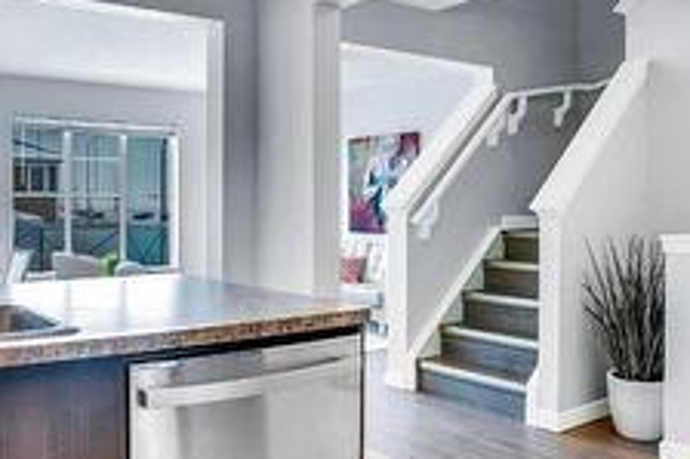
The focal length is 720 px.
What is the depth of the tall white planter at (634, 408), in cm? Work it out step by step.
Edge pixels: (634, 379), (634, 442)
Actual size: about 29.3 cm
Apparent size = 442 - 379 = 63 px
Distance = focal length * actual size / apparent size = 720 * 29.3 / 63 = 334.9 cm
